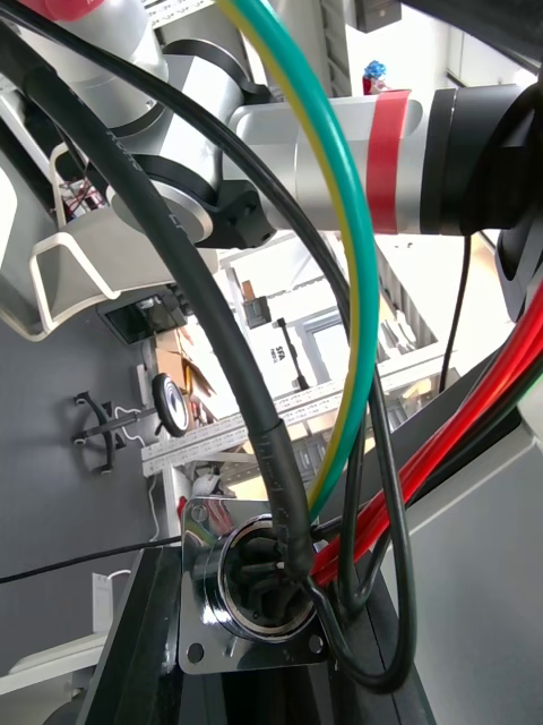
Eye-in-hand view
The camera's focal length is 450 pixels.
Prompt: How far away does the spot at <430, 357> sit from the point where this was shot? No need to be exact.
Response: 234 cm

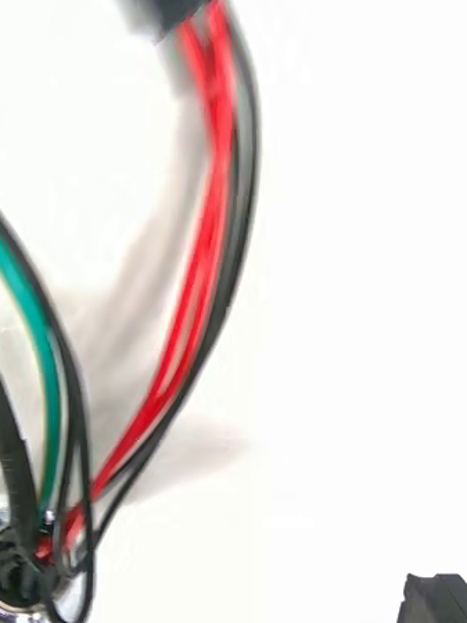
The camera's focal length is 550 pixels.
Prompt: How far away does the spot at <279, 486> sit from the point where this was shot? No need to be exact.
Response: 14 cm

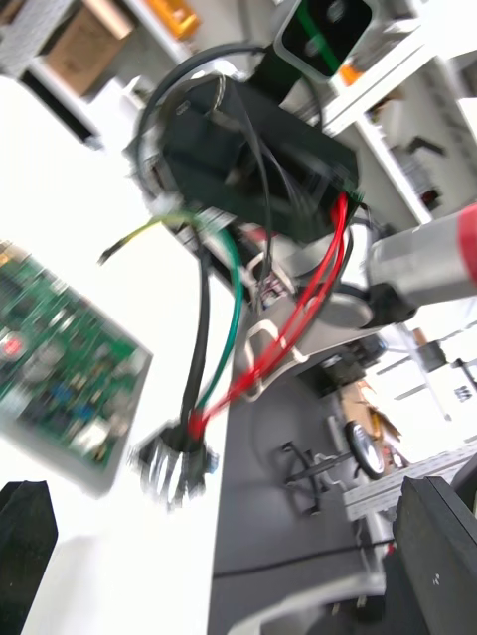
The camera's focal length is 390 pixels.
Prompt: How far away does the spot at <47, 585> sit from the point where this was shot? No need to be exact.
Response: 35 cm

